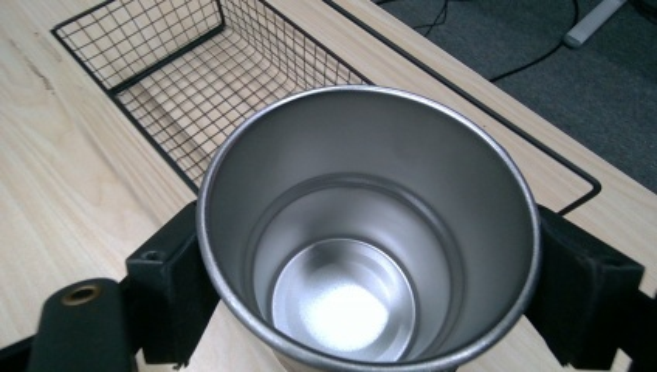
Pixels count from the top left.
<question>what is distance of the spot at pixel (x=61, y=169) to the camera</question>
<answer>about 11.6 inches</answer>
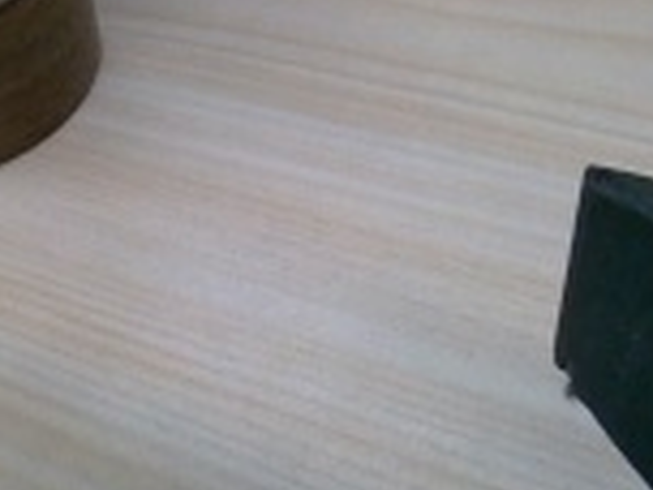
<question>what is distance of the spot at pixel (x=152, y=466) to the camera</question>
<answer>about 5.3 inches</answer>
